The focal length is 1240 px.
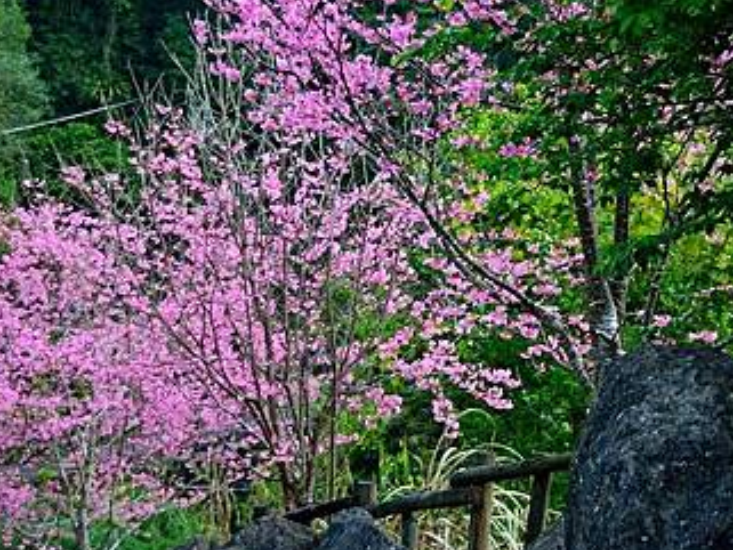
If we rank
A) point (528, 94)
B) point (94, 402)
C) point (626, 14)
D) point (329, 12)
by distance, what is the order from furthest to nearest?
point (94, 402) > point (329, 12) > point (528, 94) > point (626, 14)

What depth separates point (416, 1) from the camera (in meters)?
7.64

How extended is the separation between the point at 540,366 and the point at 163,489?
377 cm

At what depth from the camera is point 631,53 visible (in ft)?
13.3

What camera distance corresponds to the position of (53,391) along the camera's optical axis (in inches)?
468

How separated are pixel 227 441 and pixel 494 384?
246cm

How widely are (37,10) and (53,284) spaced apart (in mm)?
22507

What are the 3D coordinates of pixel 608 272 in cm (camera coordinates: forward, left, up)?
(435, -85, 1)

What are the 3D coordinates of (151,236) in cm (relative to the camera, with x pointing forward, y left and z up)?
(1083, 189, 34)

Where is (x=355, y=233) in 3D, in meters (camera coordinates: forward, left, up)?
(10.02, 0.09, 0.33)

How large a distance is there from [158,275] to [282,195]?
6.36 feet

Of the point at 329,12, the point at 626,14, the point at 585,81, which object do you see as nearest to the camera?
the point at 626,14

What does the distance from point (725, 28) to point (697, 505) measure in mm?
1337

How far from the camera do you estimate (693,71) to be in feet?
12.0

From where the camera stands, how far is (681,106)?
4445 mm

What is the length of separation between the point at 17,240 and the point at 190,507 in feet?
11.6

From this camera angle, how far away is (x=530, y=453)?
443 inches

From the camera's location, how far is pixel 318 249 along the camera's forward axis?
9314 mm

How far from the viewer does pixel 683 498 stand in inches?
140

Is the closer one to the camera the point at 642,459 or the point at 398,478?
the point at 642,459

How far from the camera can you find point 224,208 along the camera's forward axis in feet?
31.9

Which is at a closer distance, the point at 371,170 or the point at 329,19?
the point at 329,19
